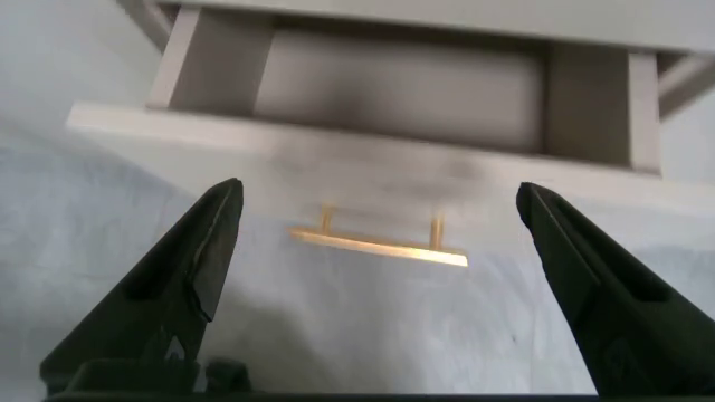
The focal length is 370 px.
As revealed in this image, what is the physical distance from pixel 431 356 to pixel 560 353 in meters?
0.222

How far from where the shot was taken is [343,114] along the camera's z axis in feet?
1.331

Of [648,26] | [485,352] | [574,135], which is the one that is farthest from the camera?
[485,352]

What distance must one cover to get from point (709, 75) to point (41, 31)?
45.7 cm

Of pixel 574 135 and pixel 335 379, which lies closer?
pixel 574 135

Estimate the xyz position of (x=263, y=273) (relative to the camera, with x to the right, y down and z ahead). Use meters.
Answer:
(-0.182, 0.141, 0.717)

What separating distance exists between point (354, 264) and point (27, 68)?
0.536 metres

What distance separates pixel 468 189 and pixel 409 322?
50.5cm

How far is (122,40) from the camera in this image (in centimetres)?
27.1

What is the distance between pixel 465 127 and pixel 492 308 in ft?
1.329

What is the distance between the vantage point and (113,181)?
79.4 centimetres

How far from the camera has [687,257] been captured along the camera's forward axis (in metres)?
0.650

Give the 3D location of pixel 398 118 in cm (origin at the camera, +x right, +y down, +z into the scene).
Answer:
(4.7, -9.0, 39.7)

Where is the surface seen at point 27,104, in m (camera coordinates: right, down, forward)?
(-0.386, -0.115, 0.424)

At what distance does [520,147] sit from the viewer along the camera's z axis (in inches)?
14.92

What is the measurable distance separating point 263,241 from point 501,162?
602 mm

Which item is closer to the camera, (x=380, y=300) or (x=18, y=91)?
(x=18, y=91)

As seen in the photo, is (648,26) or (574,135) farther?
(574,135)

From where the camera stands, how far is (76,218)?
0.783 m

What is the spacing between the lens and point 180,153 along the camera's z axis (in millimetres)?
243

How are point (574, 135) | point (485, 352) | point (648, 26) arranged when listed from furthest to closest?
point (485, 352), point (574, 135), point (648, 26)

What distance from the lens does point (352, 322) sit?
2.219 feet

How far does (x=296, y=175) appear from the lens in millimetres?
245
